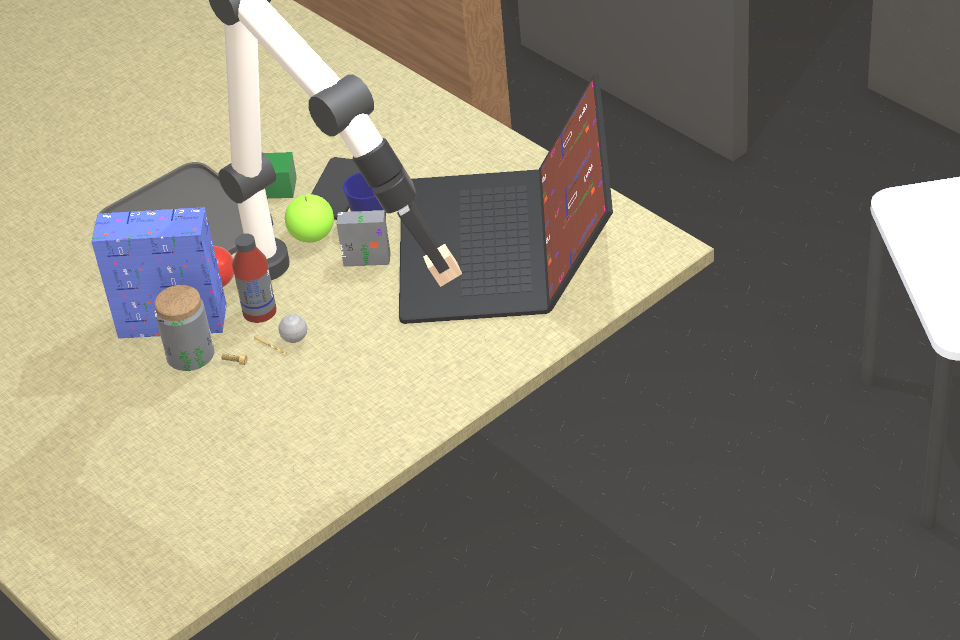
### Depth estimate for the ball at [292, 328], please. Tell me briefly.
About 3.11 m.

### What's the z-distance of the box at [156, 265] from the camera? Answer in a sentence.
It's about 3.08 m away.

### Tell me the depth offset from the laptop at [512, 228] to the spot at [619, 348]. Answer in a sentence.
It's 0.78 m farther away.

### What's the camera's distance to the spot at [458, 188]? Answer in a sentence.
I'd say 3.37 m.

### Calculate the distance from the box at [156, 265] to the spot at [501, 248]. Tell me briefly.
Straight line: 0.56 m.

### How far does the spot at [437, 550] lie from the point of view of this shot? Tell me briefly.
Estimated at 3.71 m.

